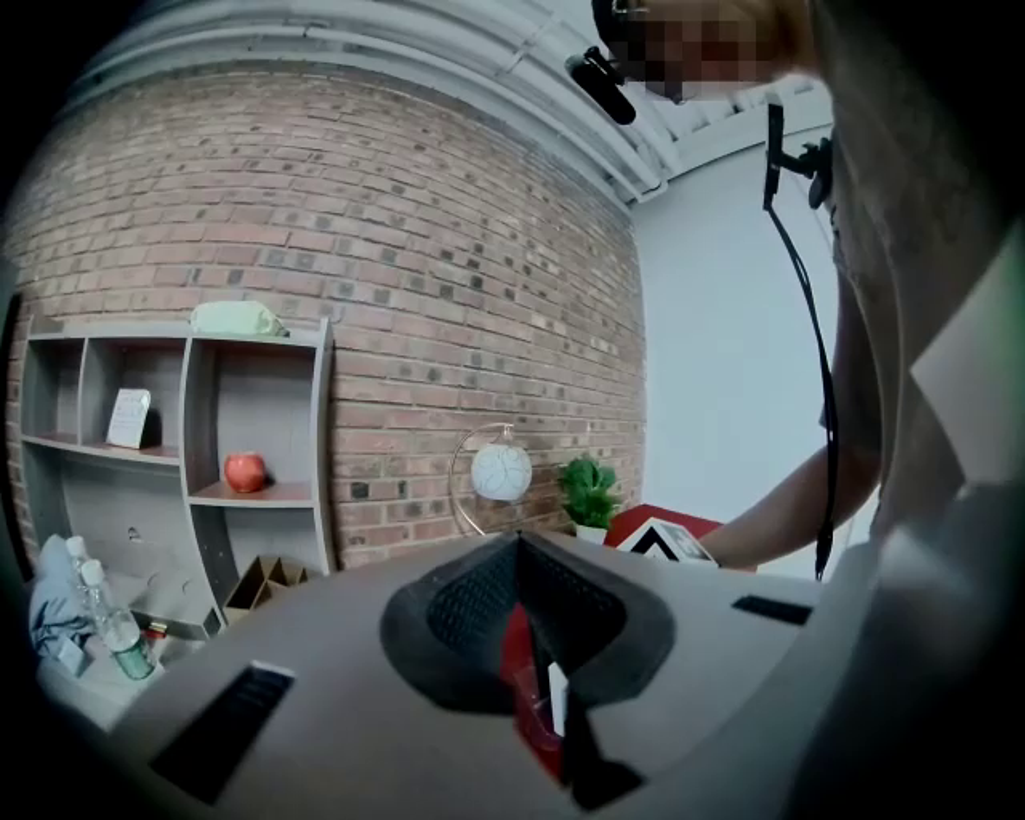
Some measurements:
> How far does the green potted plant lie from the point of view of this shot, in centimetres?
The depth is 74.6 cm.
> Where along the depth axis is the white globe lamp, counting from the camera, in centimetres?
Around 46.7 cm.
